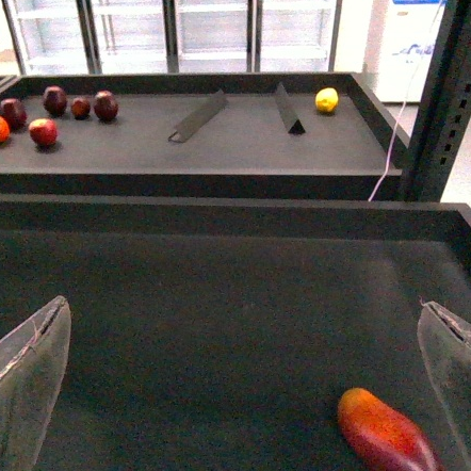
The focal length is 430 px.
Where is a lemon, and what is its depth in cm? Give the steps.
Pixel: (327, 99)
Endpoints: (327, 87), (327, 114)
Apparent span = 114 - 87 = 27 px
Physical span ~ 8.1 cm
Depth = focal length * physical span / apparent span = 430 * 8.1 / 27 = 129.0 cm
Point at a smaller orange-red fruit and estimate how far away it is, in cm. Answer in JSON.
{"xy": [385, 427], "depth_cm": 44.9}
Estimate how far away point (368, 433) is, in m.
0.453
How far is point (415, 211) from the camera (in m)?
0.757
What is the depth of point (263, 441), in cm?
48.0
